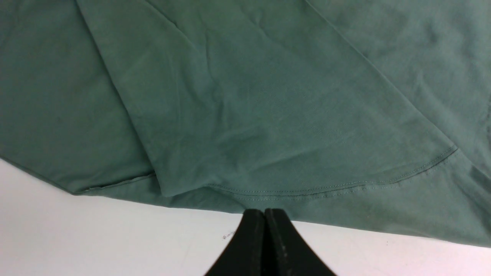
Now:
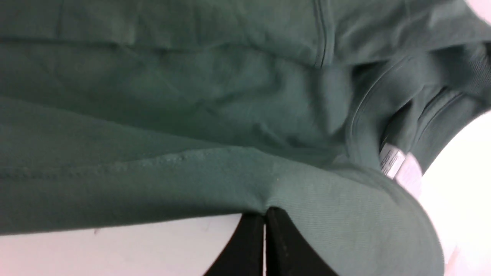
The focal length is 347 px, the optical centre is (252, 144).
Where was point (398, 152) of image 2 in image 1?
out of view
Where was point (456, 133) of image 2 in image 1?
out of view
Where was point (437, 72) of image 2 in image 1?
out of view
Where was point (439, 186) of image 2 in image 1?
out of view
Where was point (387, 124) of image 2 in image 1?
out of view
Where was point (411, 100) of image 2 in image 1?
out of view
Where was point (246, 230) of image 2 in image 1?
on the gripper
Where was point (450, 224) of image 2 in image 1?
out of view
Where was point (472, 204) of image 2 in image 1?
out of view
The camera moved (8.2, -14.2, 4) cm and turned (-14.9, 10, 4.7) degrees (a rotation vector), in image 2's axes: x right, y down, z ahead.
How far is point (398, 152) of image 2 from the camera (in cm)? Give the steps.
Match in image 1: out of view, so can't triangulate
Estimated depth ≈ 27.4 cm
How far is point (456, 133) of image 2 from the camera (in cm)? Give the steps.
Match in image 1: out of view, so can't triangulate
Estimated depth ≈ 28.0 cm
